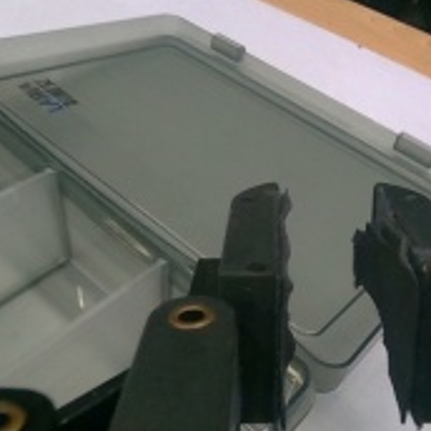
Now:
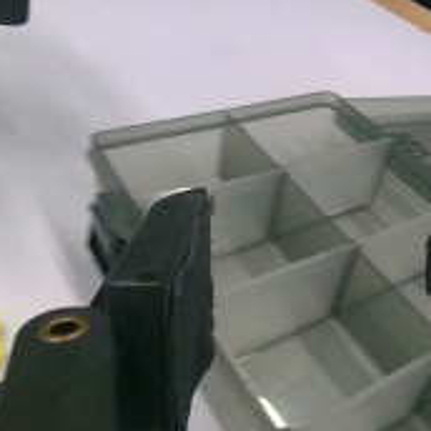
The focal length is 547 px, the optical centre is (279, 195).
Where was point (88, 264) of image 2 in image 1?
out of view
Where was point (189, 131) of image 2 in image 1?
out of view
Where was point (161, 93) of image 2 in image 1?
out of view
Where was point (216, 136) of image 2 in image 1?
out of view
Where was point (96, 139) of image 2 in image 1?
out of view
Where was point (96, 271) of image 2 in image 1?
out of view
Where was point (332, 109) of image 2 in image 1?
out of view
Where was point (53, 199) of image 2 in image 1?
out of view
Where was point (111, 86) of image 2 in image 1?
out of view
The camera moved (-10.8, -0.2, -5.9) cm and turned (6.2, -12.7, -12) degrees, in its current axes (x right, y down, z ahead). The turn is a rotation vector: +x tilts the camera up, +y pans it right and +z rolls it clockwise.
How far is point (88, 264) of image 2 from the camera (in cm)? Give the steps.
Same point in image 1: out of view, so can't triangulate
Estimated depth: about 22.8 cm
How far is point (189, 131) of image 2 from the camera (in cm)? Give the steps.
Same point in image 1: out of view, so can't triangulate
Estimated depth: about 24.9 cm
